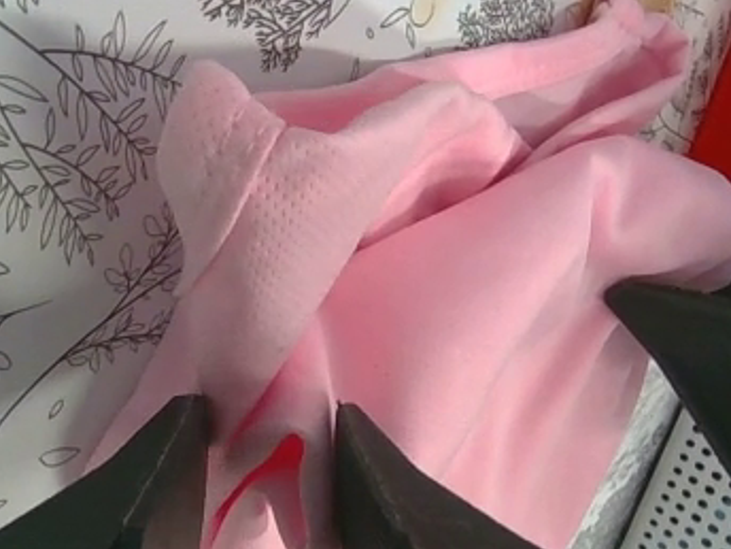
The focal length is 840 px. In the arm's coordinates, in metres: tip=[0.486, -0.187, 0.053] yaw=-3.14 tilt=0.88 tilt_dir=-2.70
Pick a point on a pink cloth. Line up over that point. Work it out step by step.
Pink cloth: pixel (409, 237)
Where the gripper would land: (264, 419)
Gap right in the picture ≈ 0.058 m
Gap up in the picture ≈ 0.012 m
Picture right, in the arm's axes = (cos(yaw), sin(yaw)) = (cos(-3.14), sin(-3.14)) = (-1.000, -0.002)
Picture up, in the arm's axes = (-sin(yaw), cos(yaw)) = (0.002, -1.000)
Move = gap right * picture right + gap up * picture up = 0.058 * (-1.000, -0.002) + 0.012 * (0.002, -1.000) = (-0.058, -0.012) m
Goal = tip + move = (0.486, -0.187) + (-0.058, -0.012) = (0.428, -0.199) m
Distance to move = sqrt((-0.058)^2 + (-0.012)^2) = 0.059 m
Already lined up (within 0.02 m)? 0.059 >= 0.02, so no
